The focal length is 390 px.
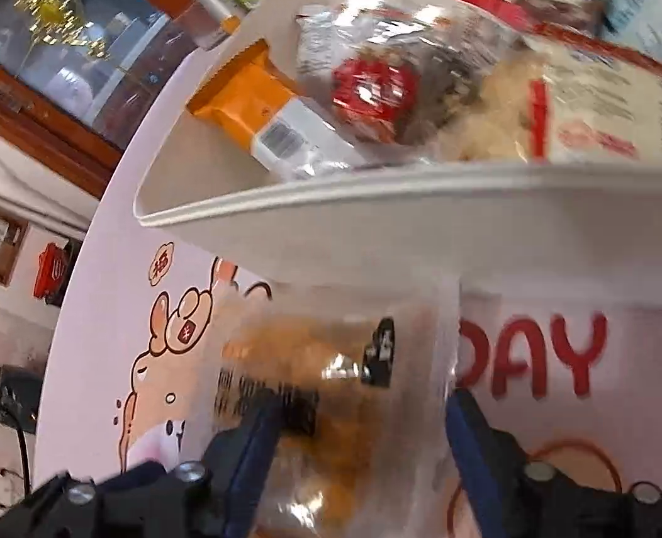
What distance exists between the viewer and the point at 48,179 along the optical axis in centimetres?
113.1

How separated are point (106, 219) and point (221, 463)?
47.2 centimetres

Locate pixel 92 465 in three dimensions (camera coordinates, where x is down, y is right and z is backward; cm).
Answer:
(16.8, -21.7, -26.2)

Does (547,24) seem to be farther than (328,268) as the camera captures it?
No

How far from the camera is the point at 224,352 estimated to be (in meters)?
0.154

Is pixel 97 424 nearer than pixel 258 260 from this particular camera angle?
No

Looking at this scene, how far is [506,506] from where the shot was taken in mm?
63

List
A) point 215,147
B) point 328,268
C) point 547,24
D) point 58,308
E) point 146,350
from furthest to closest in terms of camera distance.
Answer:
point 58,308 → point 146,350 → point 215,147 → point 328,268 → point 547,24

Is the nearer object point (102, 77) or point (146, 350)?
point (146, 350)

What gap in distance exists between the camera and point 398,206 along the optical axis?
3.55 inches

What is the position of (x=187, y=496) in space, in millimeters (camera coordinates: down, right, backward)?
(47, -31, -67)

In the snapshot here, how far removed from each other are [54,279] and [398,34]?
137.3cm

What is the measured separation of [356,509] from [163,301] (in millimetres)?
228

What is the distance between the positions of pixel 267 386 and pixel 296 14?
25.1 centimetres

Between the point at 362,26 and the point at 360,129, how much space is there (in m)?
0.063

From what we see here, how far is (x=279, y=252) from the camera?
149 millimetres

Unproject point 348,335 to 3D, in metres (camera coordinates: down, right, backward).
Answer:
(0.022, 0.006, -0.127)

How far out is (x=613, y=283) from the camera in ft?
0.318

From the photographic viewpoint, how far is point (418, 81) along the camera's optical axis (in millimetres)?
163

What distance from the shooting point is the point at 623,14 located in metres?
0.111

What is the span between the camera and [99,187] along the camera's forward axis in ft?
3.654

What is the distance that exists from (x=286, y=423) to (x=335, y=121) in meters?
0.132

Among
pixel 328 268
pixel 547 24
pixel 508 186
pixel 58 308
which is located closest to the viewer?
pixel 508 186
